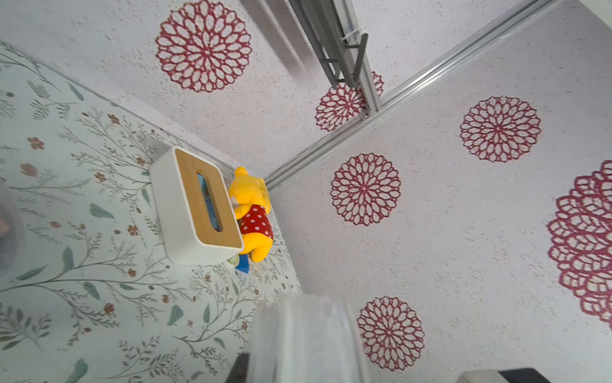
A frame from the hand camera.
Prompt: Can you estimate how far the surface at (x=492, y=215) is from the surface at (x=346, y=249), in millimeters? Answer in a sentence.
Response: The surface at (x=492, y=215) lies at a distance from the surface at (x=346, y=249) of about 383 mm.

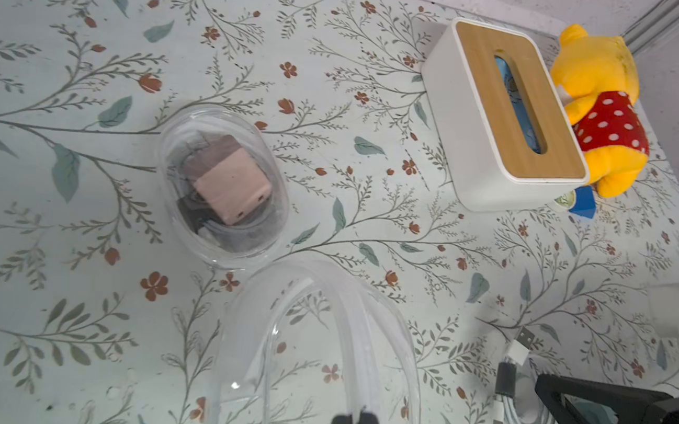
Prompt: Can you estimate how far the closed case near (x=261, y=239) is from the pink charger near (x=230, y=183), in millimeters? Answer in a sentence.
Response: The closed case near (x=261, y=239) lies at a distance from the pink charger near (x=230, y=183) of about 42 mm.

